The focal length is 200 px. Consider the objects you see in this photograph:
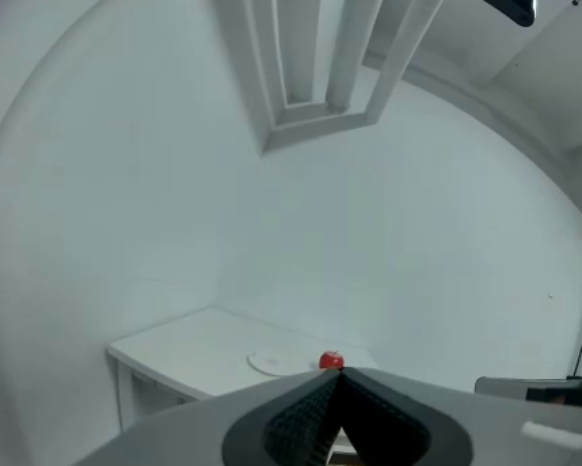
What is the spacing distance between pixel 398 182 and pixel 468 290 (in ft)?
2.460

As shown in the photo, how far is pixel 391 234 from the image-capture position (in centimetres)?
95.9

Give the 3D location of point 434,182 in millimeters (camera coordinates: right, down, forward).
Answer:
(808, -330, 1006)

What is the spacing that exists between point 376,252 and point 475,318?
753 millimetres

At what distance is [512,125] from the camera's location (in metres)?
1.202

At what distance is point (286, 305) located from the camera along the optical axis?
0.931 metres

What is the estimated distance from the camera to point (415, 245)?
93.4cm

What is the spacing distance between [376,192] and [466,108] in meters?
1.226

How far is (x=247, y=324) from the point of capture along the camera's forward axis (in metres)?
0.872

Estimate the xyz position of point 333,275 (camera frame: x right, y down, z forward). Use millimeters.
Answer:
(195, 198, 942)

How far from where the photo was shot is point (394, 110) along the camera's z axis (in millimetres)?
1137

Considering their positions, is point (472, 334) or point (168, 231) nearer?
point (168, 231)

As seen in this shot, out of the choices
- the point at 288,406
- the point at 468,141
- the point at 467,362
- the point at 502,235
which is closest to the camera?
the point at 288,406

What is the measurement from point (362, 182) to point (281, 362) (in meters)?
0.914

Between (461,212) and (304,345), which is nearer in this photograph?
(304,345)

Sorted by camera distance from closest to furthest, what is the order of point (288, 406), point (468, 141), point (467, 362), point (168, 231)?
point (288, 406)
point (168, 231)
point (467, 362)
point (468, 141)

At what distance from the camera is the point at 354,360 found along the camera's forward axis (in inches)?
27.05

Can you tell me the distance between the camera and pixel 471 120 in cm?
110.3

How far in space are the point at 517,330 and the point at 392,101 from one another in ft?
5.876

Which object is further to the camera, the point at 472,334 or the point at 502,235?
the point at 502,235

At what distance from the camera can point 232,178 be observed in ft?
2.971

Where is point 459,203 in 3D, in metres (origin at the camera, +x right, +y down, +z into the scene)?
(0.974, -0.225, 0.966)

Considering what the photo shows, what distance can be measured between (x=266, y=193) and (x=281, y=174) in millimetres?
126
